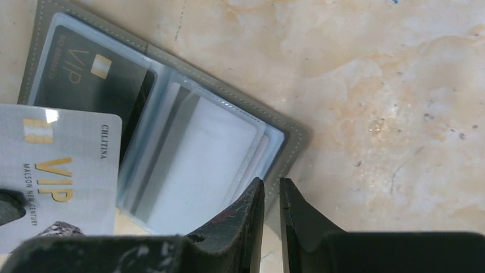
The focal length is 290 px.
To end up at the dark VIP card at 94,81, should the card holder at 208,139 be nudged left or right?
Left
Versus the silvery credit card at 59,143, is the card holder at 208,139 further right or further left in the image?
Right
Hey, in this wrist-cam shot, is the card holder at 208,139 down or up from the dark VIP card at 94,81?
Down
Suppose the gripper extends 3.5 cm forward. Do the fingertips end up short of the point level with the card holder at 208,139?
No
